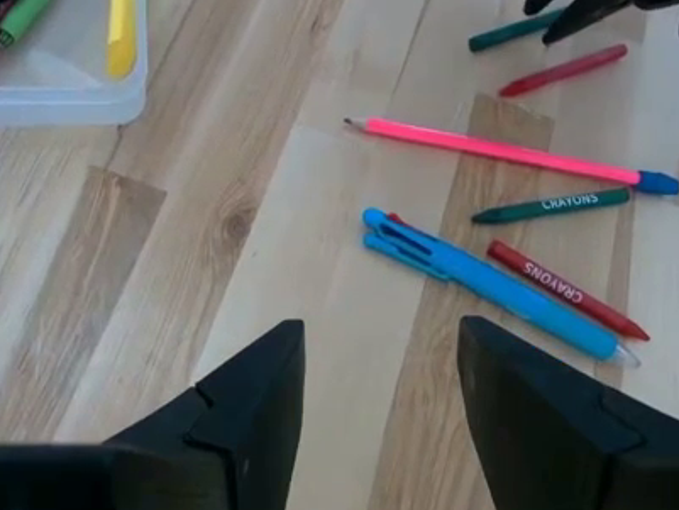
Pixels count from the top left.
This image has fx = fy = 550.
[INFO] viewer distance to the blue pen at 493,278: 259 mm
[INFO] nearer the camera, the pink pencil at 502,153 or pixel 192,305: Pixel 192,305
[INFO] pixel 58,221 camera range: 251 mm
